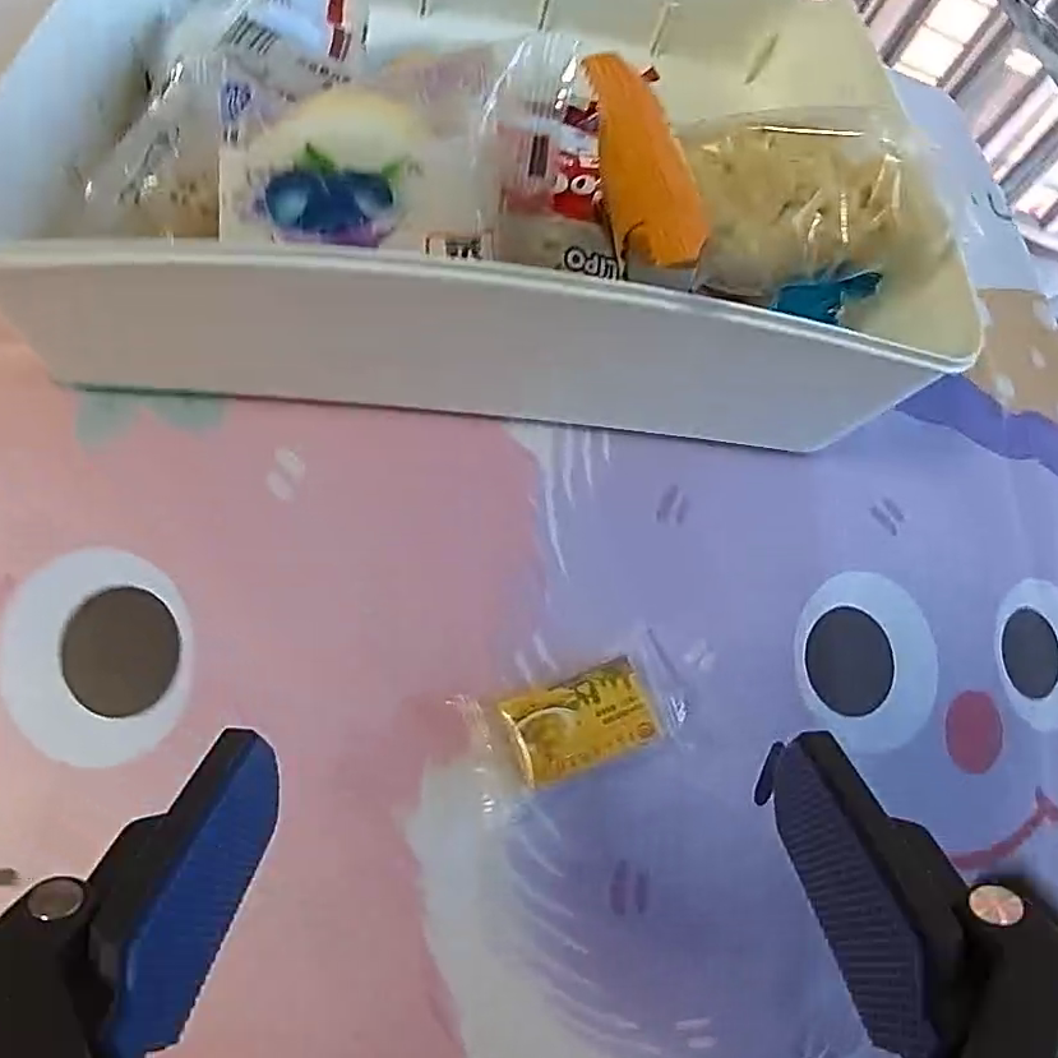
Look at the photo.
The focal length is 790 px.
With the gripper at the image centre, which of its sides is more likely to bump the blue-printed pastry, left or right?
left

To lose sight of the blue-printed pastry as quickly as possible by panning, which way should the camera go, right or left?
right

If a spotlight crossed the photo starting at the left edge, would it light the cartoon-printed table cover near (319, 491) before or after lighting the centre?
before

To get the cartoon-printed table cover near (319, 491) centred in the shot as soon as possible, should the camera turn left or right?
left

